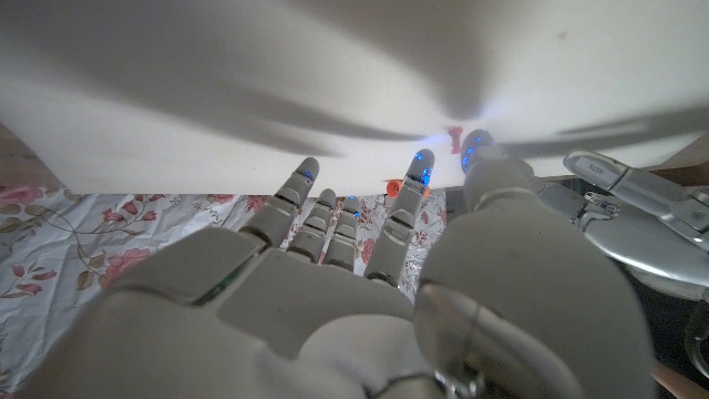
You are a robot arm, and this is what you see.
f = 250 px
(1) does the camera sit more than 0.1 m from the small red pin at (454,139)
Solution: yes
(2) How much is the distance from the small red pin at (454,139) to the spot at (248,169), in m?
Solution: 0.191
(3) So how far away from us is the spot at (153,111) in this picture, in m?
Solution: 0.113
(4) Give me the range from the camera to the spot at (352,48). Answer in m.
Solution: 0.077
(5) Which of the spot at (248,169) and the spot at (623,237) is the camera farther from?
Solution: spot at (248,169)
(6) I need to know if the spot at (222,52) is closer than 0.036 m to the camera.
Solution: no
